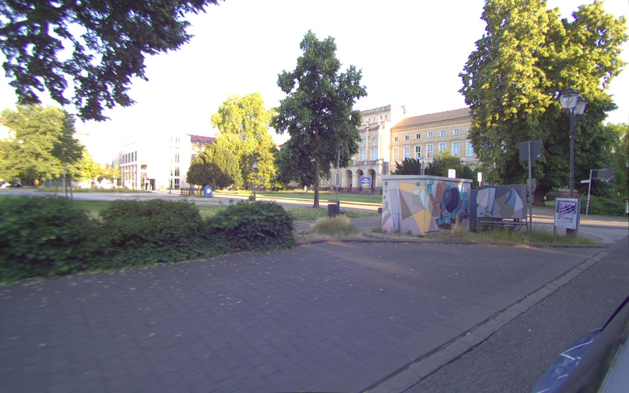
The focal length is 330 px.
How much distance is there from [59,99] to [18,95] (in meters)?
1.00

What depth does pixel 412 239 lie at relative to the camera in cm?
864

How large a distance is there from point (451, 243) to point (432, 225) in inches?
42.2

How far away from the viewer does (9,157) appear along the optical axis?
214 feet

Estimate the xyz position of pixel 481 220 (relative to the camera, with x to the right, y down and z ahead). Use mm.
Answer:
(5905, 928, 11201)

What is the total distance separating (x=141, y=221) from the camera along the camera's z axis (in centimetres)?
581

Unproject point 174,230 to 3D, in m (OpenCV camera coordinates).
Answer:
(-2.53, 0.67, 6.06)

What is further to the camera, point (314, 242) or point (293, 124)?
point (293, 124)

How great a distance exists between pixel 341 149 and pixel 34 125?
7984cm

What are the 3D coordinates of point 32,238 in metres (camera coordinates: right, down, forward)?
(-3.98, 0.63, 4.66)

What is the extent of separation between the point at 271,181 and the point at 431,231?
9929 millimetres

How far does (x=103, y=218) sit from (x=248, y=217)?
2.69 meters

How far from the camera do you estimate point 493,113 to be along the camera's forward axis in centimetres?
3145

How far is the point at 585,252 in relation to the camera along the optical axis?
801 cm

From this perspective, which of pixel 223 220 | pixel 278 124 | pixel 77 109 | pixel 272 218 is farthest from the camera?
pixel 278 124

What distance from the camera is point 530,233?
954 cm

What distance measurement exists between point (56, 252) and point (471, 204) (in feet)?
39.8

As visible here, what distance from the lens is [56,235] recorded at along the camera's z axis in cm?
486

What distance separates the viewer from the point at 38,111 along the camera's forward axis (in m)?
65.5

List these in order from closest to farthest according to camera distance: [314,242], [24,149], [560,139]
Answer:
[314,242], [560,139], [24,149]

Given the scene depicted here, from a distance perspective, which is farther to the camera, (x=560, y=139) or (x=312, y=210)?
(x=560, y=139)

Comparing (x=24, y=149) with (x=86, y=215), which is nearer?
(x=86, y=215)

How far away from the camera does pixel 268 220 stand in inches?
288
